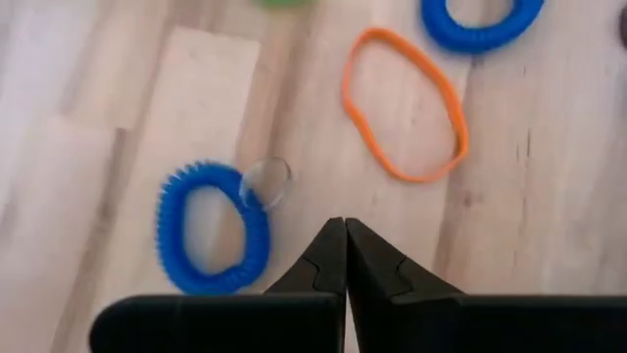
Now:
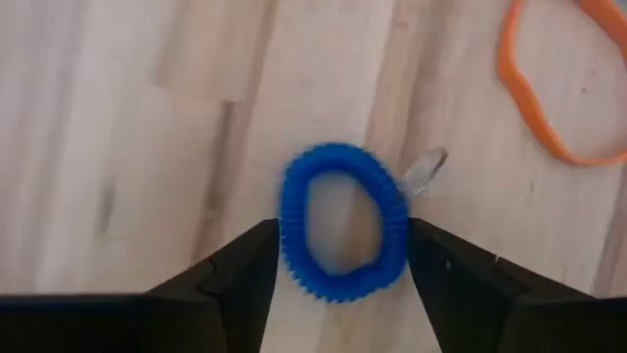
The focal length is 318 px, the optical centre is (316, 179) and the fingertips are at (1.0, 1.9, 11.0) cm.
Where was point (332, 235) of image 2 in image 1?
[205, 240]
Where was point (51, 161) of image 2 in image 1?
out of view
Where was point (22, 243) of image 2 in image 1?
out of view
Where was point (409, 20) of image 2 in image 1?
[269, 63]
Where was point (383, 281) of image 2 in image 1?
[247, 280]
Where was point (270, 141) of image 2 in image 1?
[155, 161]
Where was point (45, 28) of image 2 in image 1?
out of view
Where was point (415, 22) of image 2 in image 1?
[275, 66]
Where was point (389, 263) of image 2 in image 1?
[248, 262]
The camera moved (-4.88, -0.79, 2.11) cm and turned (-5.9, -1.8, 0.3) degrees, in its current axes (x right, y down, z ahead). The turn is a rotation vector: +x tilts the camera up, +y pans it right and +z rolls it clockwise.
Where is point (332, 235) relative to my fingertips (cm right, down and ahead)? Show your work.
Same point in image 1: (205, 240)
Lens distortion: small
With the camera's turn undone = (205, 240) rotated by (5.9, 1.8, -0.3) degrees = (218, 207)
Disparity in x = 218 - 332 = -114 px
Pixels from centre = 218 - 316 = -98 px
Depth = (focal length * move right - pixels from centre * move ahead) / disparity = (318 * (-4.88) - (-98) * 2.11) / (-114) = (-1551.84 - (-206.78)) / (-114) = -1345.06 / (-114) = 11.8 cm
Right of the camera = (x - centre x) * depth / focal length = (332 - 316) * 11.8 / 318 = 0.6 cm
Down from the camera = (y - centre y) * depth / focal length = (235 - 179) * 11.8 / 318 = 2.1 cm
Offset = (right, down, depth) - fingertips = (0.6, 2.1, 11.8) - (1.0, 1.9, 11.0) = (-0.4, 0.2, 0.8) cm
Between the fingers? maybe
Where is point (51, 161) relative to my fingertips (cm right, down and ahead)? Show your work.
Same point in image 1: out of view, so can't triangulate
Depth by eye: about 12.1 cm
Right of the camera = (x - centre x) * depth / focal length = (51 - 316) * 12.1 / 318 = -10.1 cm
Down from the camera = (y - centre y) * depth / focal length = (161 - 179) * 12.1 / 318 = -0.7 cm
Offset = (right, down, depth) - fingertips = (-10.1, -0.7, 12.1) - (1.0, 1.9, 11.0) = (-11.1, -2.6, 1.1) cm
Between the fingers? no
